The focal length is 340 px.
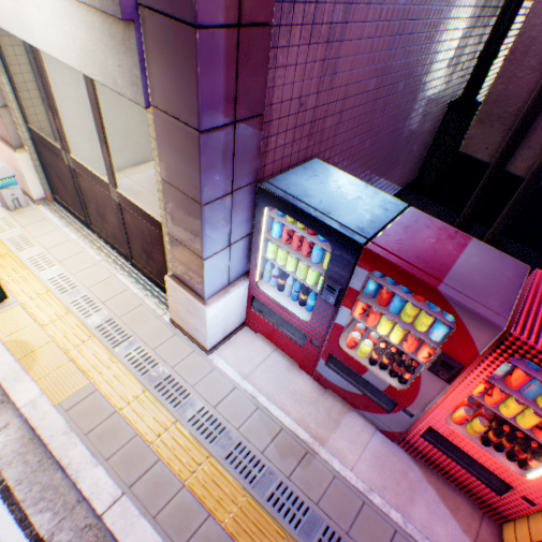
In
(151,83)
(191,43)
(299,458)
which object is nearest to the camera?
(191,43)

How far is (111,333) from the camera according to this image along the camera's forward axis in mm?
4241

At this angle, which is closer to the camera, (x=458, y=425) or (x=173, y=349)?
(x=458, y=425)

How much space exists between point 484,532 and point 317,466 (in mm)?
1680

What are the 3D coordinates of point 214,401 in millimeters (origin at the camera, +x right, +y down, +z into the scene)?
(-610, 1435, 3749)

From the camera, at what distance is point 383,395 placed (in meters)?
3.38

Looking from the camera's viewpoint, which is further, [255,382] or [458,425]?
[255,382]

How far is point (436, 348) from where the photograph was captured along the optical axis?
2847 mm

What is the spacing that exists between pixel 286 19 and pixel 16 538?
4.70 m

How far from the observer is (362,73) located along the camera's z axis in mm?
3824

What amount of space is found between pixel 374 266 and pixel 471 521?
9.00 ft

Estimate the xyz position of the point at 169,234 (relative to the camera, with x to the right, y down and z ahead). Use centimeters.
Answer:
(-98, -35, 343)

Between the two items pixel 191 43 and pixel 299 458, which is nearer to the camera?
pixel 191 43

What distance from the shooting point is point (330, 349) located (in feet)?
11.6

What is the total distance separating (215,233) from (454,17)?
4965mm

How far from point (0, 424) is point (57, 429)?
0.67 metres

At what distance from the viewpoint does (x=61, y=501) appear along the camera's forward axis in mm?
3151

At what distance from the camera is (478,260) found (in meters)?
2.68

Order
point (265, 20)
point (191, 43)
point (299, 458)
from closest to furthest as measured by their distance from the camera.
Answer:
point (191, 43) < point (265, 20) < point (299, 458)

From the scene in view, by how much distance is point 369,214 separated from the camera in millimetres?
2975

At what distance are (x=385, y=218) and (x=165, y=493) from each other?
3.14 metres

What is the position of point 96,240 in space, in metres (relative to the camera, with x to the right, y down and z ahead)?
(-2.60, -0.44, 5.33)

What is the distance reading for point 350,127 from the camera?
4.28 meters
